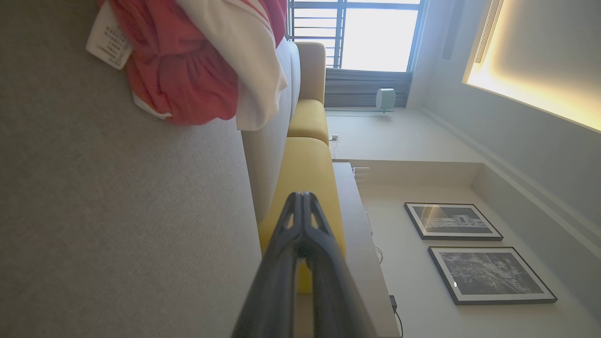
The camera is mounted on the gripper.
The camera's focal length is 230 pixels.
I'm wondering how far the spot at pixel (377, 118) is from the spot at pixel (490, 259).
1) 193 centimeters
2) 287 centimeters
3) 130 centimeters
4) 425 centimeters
1)
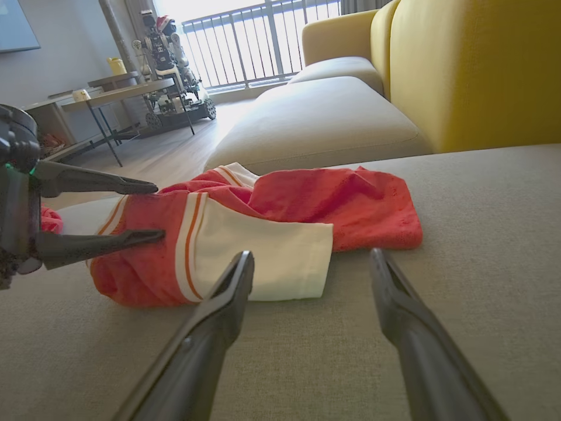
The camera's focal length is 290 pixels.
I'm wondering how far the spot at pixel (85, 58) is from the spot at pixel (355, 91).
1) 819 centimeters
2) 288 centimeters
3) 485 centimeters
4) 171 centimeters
2)
